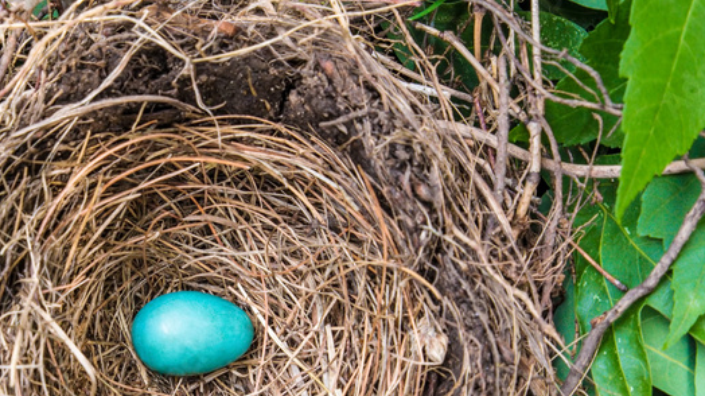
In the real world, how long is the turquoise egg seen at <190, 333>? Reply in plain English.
Estimated 0.030 m.
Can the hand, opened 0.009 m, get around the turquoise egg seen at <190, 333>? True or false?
false
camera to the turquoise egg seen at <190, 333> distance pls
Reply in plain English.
About 0.301 m.
